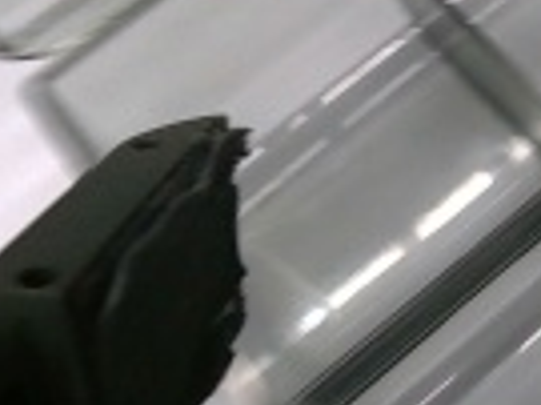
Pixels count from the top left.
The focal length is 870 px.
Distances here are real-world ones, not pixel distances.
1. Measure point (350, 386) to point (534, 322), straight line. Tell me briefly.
I get 3.4 cm.
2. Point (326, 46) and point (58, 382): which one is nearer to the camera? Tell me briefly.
Looks like point (58, 382).
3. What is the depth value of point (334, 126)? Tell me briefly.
The camera is 17.6 cm from point (334, 126).
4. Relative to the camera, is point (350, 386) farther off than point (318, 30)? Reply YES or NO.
NO.
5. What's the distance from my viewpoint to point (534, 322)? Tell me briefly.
Estimated at 14.9 cm.
